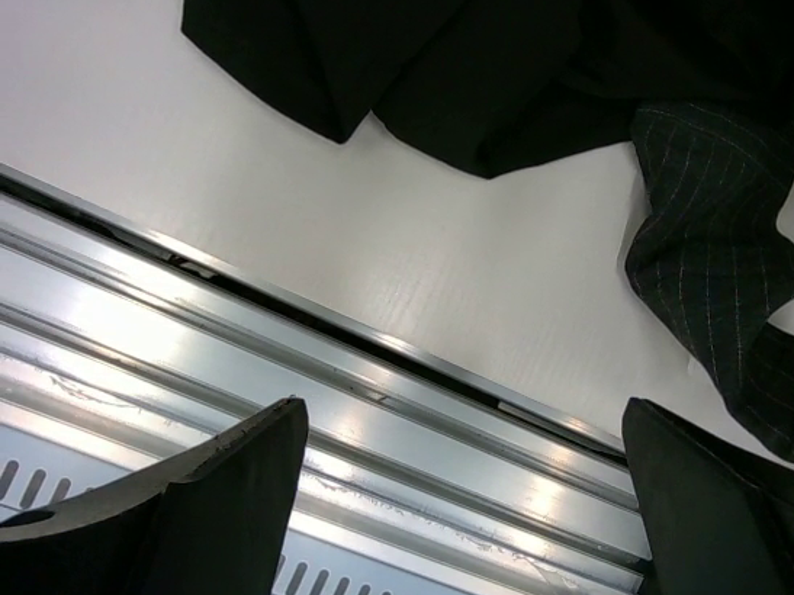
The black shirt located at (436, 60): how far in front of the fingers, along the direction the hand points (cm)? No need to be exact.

14 cm

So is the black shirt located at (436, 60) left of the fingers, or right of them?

Left

